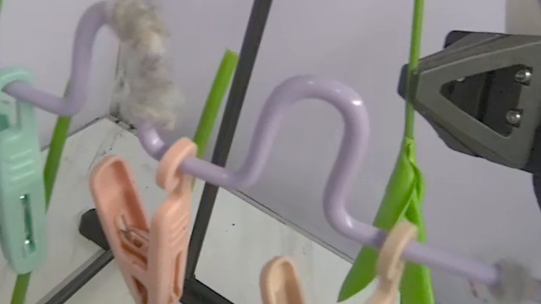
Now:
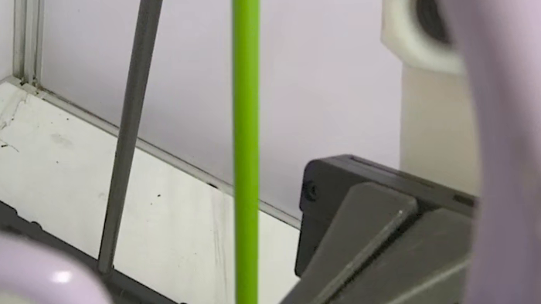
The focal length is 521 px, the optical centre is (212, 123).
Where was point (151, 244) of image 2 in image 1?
[227, 263]
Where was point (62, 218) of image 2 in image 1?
hidden
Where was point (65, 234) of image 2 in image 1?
hidden
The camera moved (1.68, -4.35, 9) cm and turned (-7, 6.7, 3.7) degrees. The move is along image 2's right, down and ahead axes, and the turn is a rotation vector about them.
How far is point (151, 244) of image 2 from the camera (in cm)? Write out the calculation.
Same point in image 1: (227, 263)
Lens distortion: small, but non-square pixels can throw off triangulation
Estimated depth: about 62.1 cm
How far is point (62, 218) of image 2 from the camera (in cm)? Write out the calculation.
Same point in image 1: hidden, so can't triangulate
Estimated depth: about 61.6 cm
